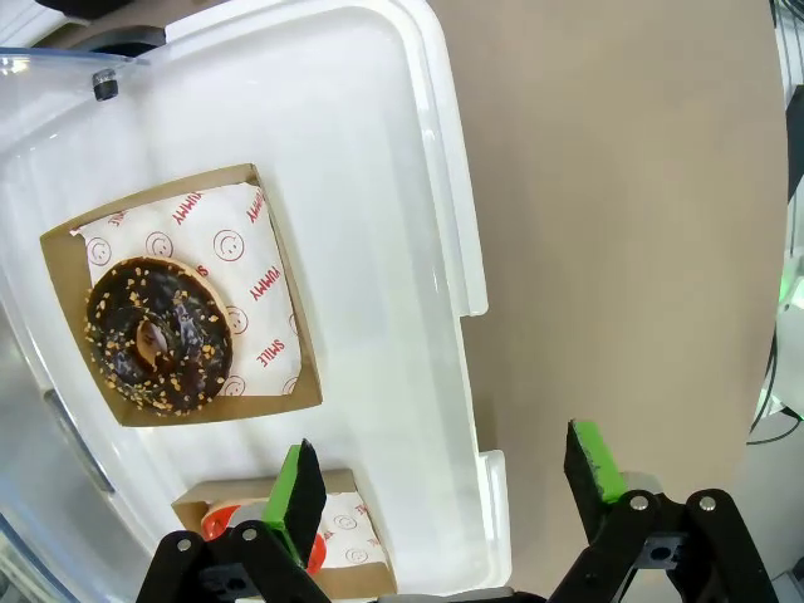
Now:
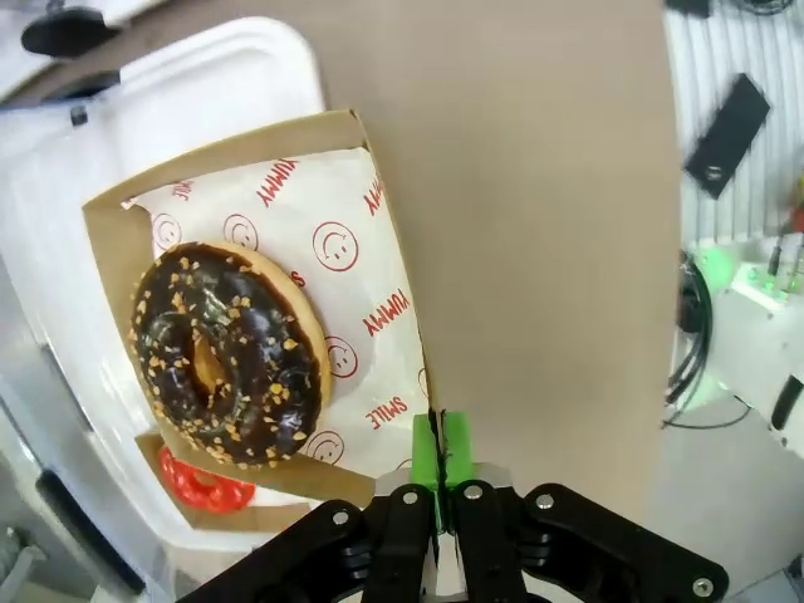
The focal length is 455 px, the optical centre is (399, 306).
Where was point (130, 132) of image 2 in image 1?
[172, 113]
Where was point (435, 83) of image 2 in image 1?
[573, 75]
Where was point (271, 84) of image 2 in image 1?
[378, 58]
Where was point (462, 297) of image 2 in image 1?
[586, 326]
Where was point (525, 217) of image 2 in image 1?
[656, 236]
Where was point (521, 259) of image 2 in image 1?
[649, 282]
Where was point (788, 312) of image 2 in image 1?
out of view
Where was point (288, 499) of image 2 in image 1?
[358, 561]
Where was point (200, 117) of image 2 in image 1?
[276, 96]
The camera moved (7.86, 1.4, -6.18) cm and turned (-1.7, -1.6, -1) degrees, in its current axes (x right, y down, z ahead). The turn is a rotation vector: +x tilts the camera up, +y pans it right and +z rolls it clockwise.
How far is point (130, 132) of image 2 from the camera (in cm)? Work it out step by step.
In image 1: (172, 113)
Lens distortion: too large to triangulate
Depth ≈ 26.4 cm
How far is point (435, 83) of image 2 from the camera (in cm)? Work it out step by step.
In image 1: (573, 75)
Lens distortion: too large to triangulate
Depth ≈ 26.6 cm
